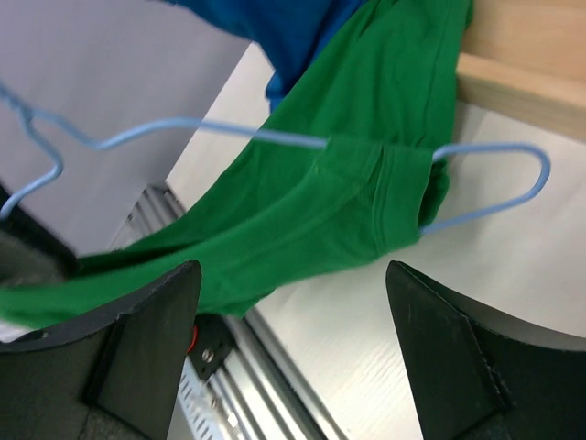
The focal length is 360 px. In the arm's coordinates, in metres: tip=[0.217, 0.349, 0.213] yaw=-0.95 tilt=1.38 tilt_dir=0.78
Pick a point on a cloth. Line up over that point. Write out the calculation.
Cloth: at (289, 214)
Going straight down, the gripper lands at: (447, 330)
Gap right in the image ≈ -0.032 m
Gap up in the image ≈ 0.051 m
Image right, in the arm's axes = (cos(yaw), sin(yaw)) = (cos(-0.95), sin(-0.95)) = (0.582, -0.813)
Image up, in the arm's axes = (-sin(yaw), cos(yaw)) = (0.813, 0.582)
Move = gap right × image right + gap up × image up = -0.032 × (0.582, -0.813) + 0.051 × (0.813, 0.582) = (0.023, 0.056) m
Target = tip + move = (0.217, 0.349) + (0.023, 0.056) = (0.240, 0.405) m
Length of the move = √(0.023² + 0.056²) = 0.061 m
Lined up to begin with (within 0.02 m)? 0.061 ≥ 0.02, so no
